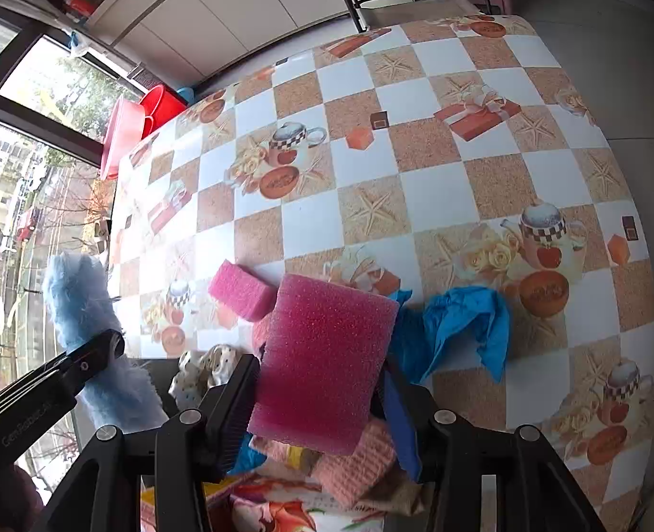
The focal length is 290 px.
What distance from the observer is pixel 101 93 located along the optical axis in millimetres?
1066

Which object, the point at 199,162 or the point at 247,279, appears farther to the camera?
the point at 199,162

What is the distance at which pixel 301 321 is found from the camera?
10.8cm

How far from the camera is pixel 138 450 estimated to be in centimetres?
5.8

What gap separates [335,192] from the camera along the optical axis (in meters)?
0.30

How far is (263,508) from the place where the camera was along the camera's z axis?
0.19m

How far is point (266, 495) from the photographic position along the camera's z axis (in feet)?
0.69

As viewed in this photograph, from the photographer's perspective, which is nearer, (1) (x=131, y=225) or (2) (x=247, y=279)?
(2) (x=247, y=279)

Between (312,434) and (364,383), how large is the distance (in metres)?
0.03

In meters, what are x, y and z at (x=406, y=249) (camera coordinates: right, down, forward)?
(0.071, -0.016, 0.259)

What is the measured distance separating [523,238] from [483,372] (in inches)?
4.80

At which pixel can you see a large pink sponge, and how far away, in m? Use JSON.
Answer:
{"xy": [324, 364], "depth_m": 0.105}

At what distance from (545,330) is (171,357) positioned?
424mm

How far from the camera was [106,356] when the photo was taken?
0.424 feet

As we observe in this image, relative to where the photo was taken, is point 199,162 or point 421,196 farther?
point 199,162

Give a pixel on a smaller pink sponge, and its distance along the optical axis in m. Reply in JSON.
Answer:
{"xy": [241, 290], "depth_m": 0.290}

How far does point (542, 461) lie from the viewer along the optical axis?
0.160 feet

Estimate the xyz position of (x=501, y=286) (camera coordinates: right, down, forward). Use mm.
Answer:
(150, 15, 221)

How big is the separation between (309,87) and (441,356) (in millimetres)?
347
